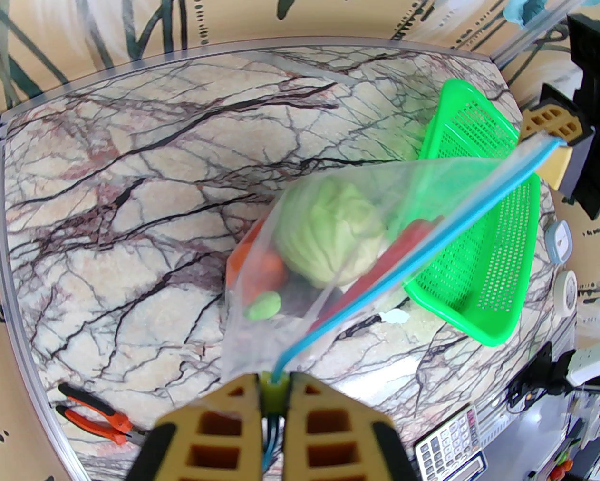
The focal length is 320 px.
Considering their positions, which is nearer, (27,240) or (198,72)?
(27,240)

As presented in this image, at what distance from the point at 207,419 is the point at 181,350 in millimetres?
308

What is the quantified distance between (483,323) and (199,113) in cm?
50.3

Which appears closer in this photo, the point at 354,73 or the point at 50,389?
the point at 50,389

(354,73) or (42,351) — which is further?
(354,73)

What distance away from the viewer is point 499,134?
45.4 centimetres

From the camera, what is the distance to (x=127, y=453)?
0.961 ft

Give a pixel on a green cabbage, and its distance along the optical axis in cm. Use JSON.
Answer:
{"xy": [329, 235], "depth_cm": 23.6}

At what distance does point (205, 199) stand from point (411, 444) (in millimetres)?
490

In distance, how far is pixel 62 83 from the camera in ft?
1.118

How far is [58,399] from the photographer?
276 millimetres

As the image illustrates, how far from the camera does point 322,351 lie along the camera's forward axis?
386 mm

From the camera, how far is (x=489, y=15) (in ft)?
1.490

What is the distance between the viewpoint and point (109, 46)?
32.5cm

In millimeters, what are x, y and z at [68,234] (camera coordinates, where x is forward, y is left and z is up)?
(315, 286, 6)

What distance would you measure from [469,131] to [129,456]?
2.435 ft

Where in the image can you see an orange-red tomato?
(266, 275)

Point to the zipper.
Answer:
(415,263)

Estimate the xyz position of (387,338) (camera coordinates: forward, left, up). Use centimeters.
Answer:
(41.5, -12.3, -13.5)

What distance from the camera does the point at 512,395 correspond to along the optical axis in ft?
1.572
